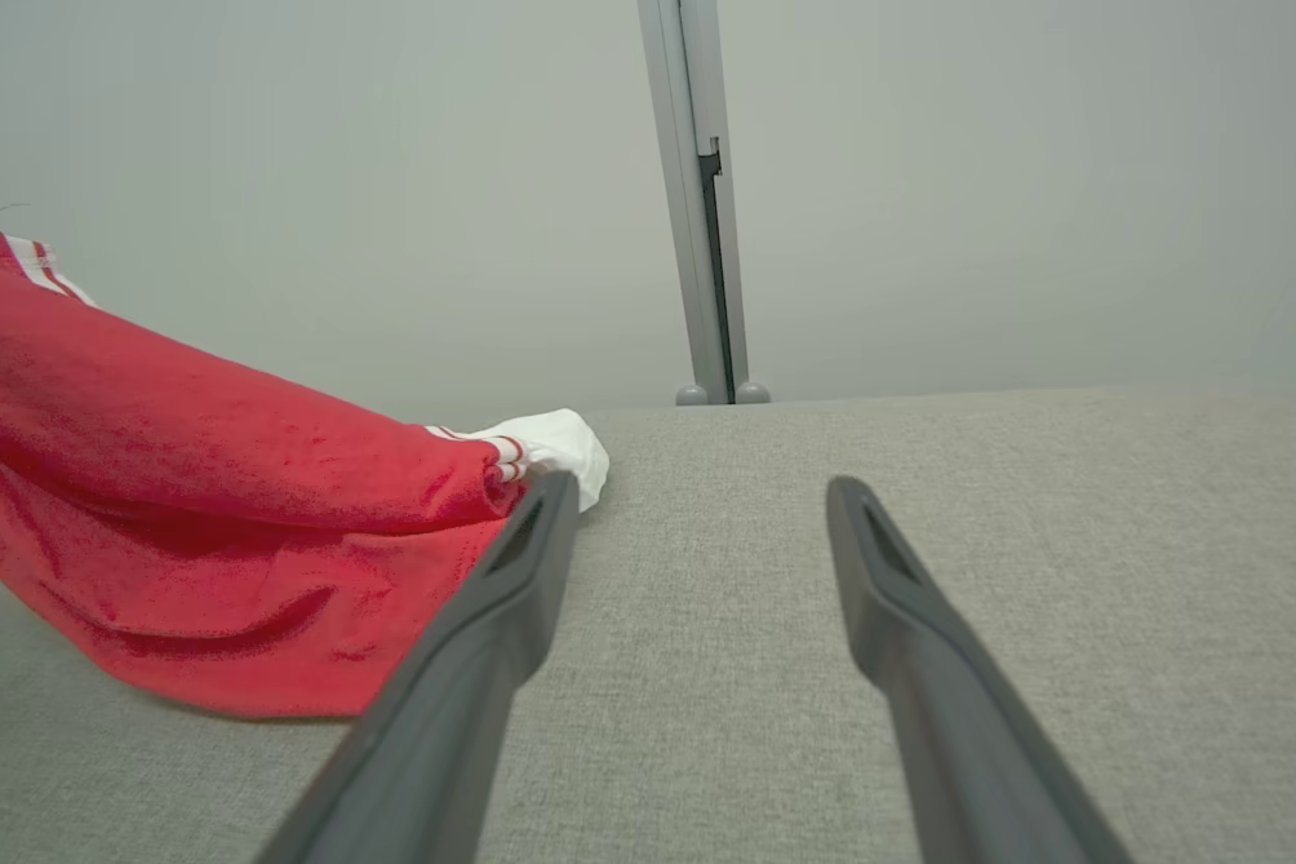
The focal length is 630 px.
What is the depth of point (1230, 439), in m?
0.325
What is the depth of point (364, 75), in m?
0.597
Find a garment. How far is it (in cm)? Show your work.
Position in the image: (239, 527)
Edge pixels: (75, 642), (198, 351)
Size in pixels = √((198 − 75)² + (642 − 351)²) = 316 px
True size ≈ 12.8 cm
Distance = focal length × true size ÷ size in pixels = 630 × 12.8 ÷ 316 = 25.5 cm
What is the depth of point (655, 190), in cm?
62.1
